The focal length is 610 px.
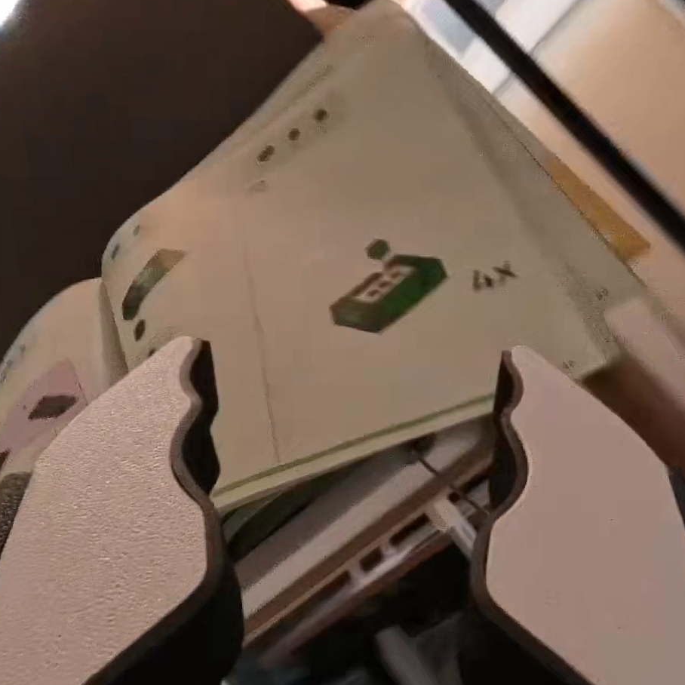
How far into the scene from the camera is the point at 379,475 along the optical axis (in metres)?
0.19

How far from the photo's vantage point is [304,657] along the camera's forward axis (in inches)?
75.19

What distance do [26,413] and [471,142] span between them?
0.808 ft

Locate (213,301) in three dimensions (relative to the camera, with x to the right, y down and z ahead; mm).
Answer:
(-50, -15, 237)

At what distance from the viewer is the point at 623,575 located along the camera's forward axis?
7.2cm

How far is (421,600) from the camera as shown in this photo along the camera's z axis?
1749mm

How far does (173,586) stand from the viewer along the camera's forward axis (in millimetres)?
70

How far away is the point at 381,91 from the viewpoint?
256mm

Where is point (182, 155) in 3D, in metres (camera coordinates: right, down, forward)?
(-0.080, -0.092, 0.313)

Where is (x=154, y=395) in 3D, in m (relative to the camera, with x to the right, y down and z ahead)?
(-0.033, 0.010, 0.105)

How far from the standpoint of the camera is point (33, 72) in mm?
411

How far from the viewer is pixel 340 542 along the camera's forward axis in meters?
0.20

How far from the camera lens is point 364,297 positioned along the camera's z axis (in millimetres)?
208
